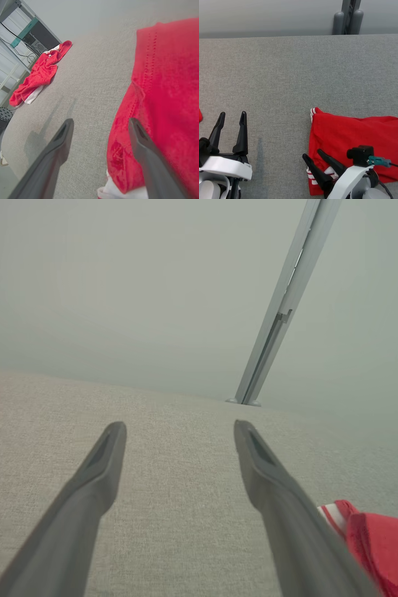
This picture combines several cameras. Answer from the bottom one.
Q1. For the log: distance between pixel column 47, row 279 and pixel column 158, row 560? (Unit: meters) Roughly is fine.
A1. That's roughly 0.59 m.

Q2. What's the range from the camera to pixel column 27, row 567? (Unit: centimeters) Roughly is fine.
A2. It's roughly 5 cm from the lens.

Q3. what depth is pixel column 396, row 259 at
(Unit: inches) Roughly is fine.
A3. Depth: 26 in.

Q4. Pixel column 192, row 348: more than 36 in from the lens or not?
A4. Nope.

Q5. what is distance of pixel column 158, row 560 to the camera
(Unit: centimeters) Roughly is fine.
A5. Pixel column 158, row 560 sits about 18 cm away.

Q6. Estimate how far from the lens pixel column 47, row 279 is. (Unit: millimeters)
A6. The camera is 552 mm from pixel column 47, row 279.

